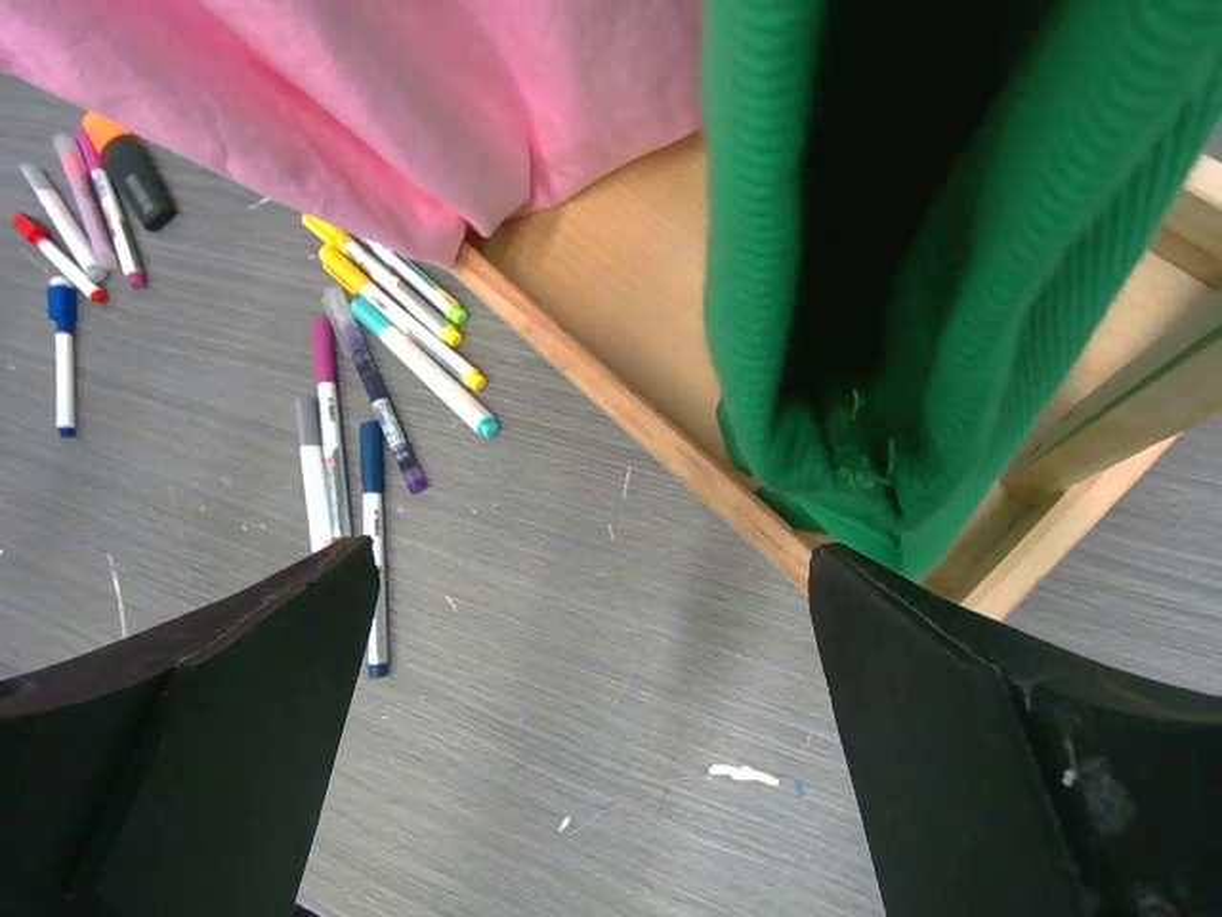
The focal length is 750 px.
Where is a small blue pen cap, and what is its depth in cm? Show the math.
Pixel: (62, 295)
Opposite edges: (63, 277), (63, 331)
Size in pixels = 331 - 277 = 54 px
True size ≈ 3.7 cm
Depth = focal length * true size / size in pixels = 750 * 3.7 / 54 = 51.4 cm
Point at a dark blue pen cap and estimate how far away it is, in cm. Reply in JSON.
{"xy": [371, 434], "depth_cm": 42.3}
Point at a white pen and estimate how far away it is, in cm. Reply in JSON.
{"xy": [308, 409], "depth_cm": 44.0}
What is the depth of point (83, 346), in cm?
50.5
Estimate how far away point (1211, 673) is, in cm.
30.9
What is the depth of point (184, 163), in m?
0.51
